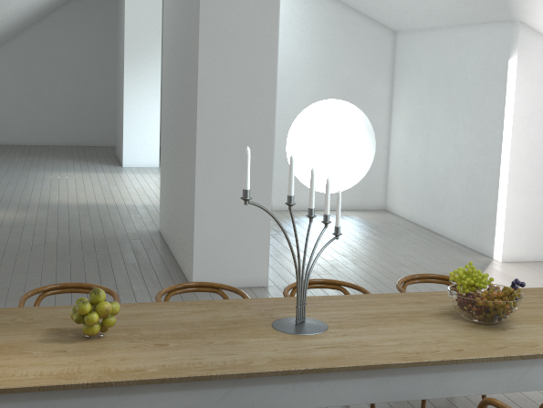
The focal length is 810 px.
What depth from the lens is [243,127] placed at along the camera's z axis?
7.21 m

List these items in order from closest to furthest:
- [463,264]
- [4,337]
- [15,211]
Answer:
[4,337], [463,264], [15,211]

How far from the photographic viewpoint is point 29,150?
18.3 metres

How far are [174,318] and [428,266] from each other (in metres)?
5.10

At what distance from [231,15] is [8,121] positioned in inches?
529

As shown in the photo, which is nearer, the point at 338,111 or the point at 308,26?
the point at 308,26

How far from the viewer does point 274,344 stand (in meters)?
3.53

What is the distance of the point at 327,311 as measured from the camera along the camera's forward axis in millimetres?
4041

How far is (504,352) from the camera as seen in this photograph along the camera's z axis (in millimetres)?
3524

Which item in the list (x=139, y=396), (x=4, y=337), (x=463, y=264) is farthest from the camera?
(x=463, y=264)

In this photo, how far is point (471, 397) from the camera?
507 cm

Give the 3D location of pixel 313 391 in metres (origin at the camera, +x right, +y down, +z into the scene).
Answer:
(0.17, 0.76, 3.33)

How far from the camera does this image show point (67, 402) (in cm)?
308

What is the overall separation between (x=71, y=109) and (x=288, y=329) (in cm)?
1667

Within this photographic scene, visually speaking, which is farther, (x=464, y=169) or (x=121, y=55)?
(x=121, y=55)

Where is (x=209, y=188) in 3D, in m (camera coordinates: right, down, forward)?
(-0.55, -0.14, 7.23)

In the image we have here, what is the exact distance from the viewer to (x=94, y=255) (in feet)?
27.9

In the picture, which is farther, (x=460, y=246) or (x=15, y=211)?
(x=15, y=211)

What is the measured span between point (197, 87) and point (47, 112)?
13.1 m

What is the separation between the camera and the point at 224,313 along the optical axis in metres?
3.96

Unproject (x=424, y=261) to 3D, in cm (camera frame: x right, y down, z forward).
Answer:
(167, 62, 875)

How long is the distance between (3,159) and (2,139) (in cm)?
298

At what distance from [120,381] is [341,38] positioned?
9.03 m
